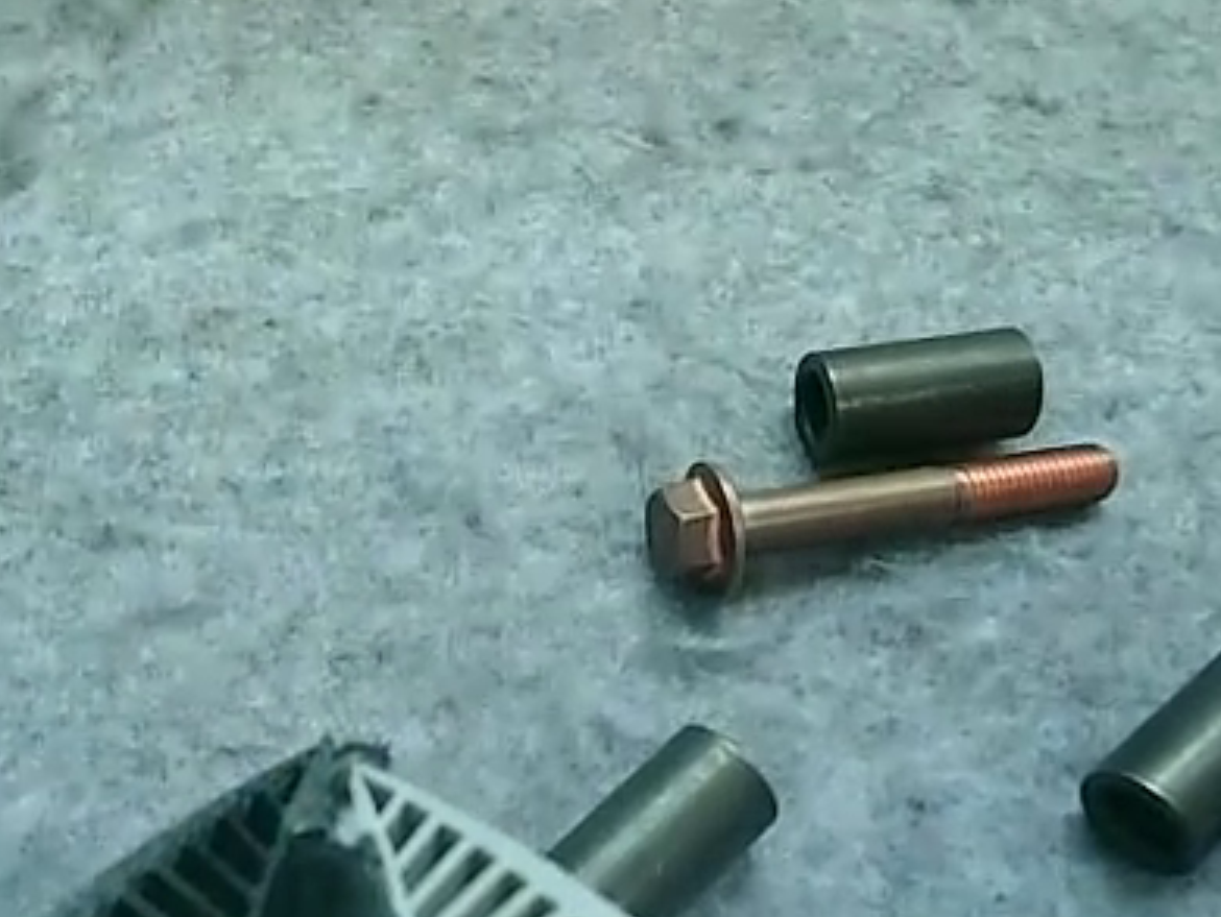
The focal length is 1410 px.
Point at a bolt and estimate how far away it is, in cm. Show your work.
Location: (875, 505)
Edge pixels: (648, 532), (1112, 490)
Size in pixels = sqrt((1112 - 648)^2 + (532 - 490)^2) = 466 px
Real size: about 7.5 cm
Distance from the camera = focal length * real size / size in pixels = 1410 * 7.5 / 466 = 22.7 cm
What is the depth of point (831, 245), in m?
0.251
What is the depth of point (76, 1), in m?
0.279
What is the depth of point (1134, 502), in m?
0.227
